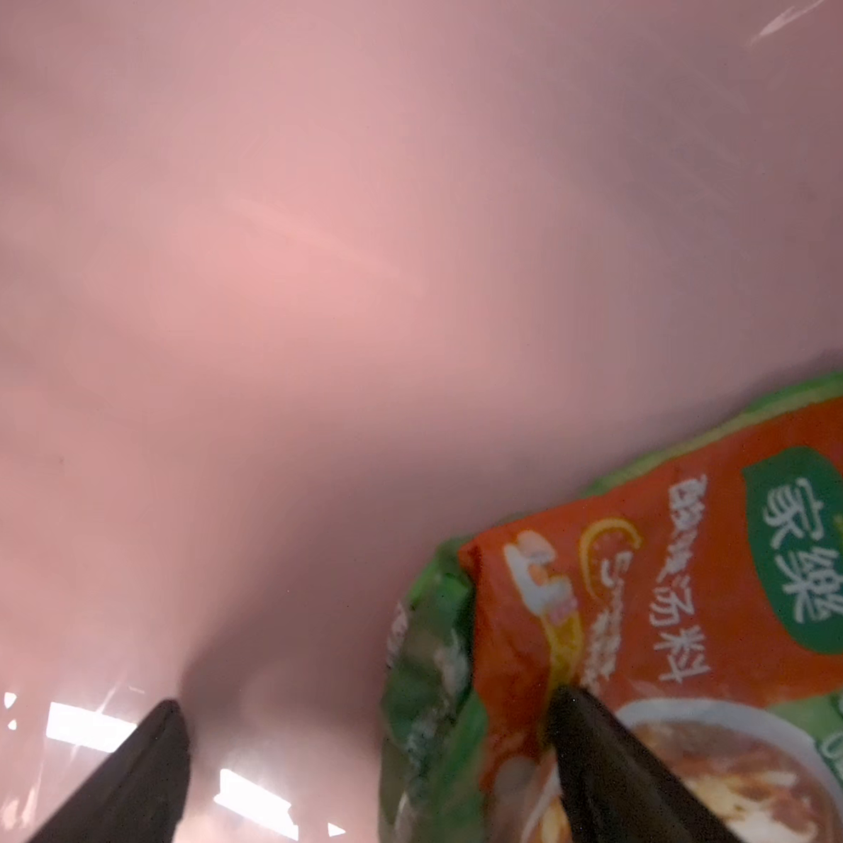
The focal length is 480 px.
1. what sideways move puts the gripper in line with the pink perforated basket @ [188, 296] in centimeters?
left: 3.2
2. Do we move right or left to line up with the glossy green-and-orange packet @ [740, 590]?
right
3. Based on the hand-eye camera, up or down to aim at the glossy green-and-orange packet @ [740, 590]?
up
4. Would a 6 centimeters advance of the TCP along its approach vector fall short of the pink perforated basket @ [188, 296]?
no
5. How far forward must the end effector still travel before its fingertips come level with the glossy green-and-orange packet @ [740, 590] in centimeters?
1.2
